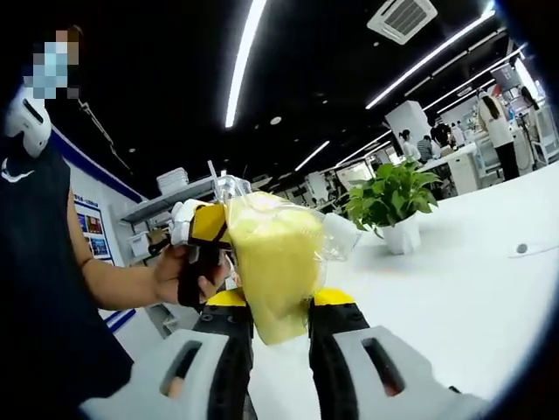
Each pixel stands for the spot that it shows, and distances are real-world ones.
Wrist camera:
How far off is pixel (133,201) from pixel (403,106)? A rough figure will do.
~7.0m
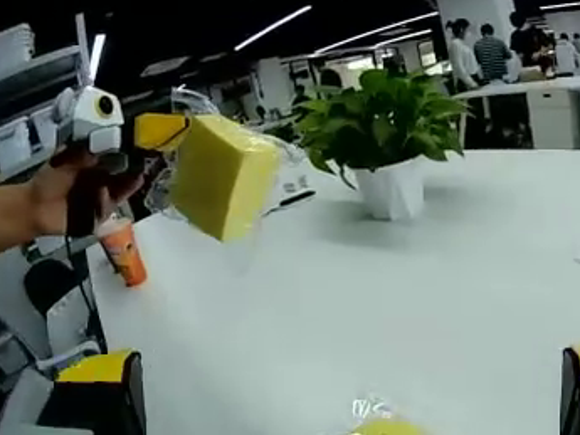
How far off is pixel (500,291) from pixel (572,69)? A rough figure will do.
~5.1m
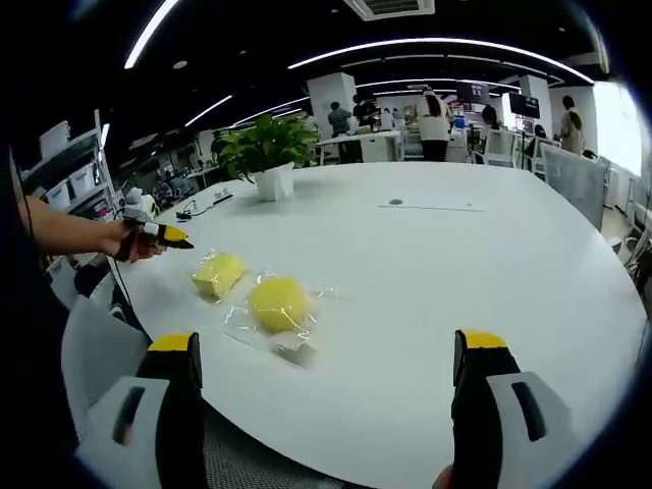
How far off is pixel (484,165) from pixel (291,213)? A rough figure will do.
~0.9m
